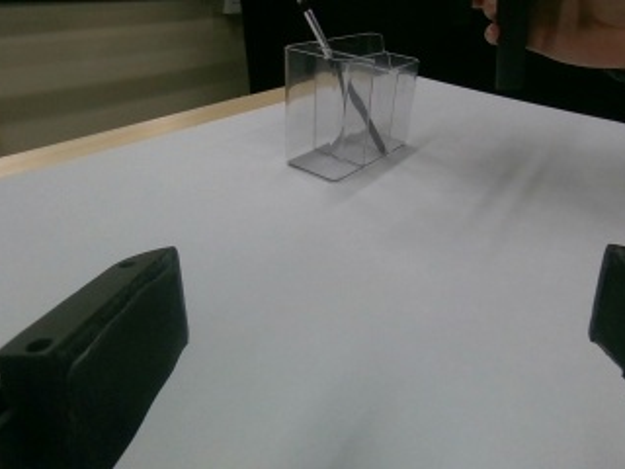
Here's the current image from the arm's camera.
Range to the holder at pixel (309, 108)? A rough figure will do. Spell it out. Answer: Thirteen inches
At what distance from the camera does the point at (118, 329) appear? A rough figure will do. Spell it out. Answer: Three inches
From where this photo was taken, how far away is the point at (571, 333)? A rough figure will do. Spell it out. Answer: Nine inches
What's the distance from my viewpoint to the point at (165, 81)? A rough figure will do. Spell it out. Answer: Sixty-seven inches
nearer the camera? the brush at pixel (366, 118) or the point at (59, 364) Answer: The point at (59, 364)
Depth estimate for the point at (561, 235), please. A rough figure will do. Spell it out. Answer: Twelve inches
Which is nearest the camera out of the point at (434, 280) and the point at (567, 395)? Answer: The point at (567, 395)
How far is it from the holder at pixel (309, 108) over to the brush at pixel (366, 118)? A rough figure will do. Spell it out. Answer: Two inches
